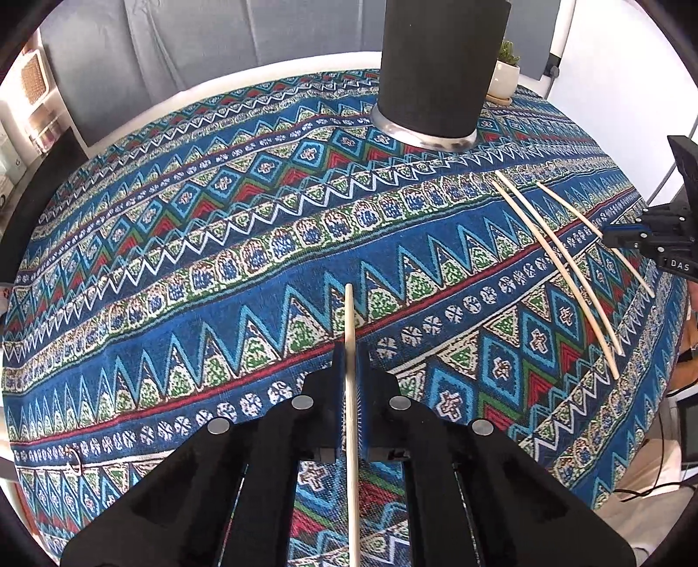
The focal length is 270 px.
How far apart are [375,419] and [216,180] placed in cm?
21.3

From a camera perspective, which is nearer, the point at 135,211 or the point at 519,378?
the point at 519,378

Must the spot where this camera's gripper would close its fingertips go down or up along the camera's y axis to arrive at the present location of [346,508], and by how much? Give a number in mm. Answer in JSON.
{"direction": "down", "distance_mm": 70}

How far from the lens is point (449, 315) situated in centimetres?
14.3

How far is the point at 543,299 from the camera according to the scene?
0.147m

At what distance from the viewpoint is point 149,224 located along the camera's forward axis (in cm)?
17.2

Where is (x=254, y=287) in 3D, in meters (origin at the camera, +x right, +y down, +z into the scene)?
(-0.054, 0.002, 0.148)

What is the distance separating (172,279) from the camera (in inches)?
5.85

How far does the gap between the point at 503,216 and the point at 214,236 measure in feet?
0.698

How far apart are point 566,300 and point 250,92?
42.0 centimetres

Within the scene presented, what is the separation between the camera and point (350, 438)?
0.110m

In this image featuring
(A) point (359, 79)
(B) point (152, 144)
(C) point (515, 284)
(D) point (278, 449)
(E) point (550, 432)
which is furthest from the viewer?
(A) point (359, 79)

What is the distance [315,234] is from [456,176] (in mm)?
127

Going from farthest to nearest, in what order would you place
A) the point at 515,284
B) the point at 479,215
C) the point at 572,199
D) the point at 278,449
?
the point at 572,199
the point at 479,215
the point at 515,284
the point at 278,449

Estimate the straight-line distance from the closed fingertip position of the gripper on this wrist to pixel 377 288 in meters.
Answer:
0.041

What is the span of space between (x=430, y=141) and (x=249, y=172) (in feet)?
0.532

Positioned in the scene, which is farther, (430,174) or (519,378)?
(430,174)

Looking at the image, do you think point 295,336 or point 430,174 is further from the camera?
point 430,174

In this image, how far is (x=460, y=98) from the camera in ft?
0.575

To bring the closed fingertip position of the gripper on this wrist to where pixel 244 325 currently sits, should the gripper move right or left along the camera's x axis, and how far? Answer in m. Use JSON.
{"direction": "left", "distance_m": 0.056}

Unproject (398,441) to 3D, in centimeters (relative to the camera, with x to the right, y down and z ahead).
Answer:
(1.4, 4.5, 6.6)

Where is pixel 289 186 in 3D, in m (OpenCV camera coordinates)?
(-0.043, -0.073, 0.188)

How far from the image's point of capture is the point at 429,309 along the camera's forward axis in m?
0.144

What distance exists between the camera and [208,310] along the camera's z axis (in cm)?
14.1

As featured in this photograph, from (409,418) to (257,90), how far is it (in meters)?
0.399

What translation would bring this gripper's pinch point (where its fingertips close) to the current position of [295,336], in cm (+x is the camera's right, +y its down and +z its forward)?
(-2.7, -0.8, 0.5)

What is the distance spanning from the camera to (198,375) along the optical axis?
12.2cm
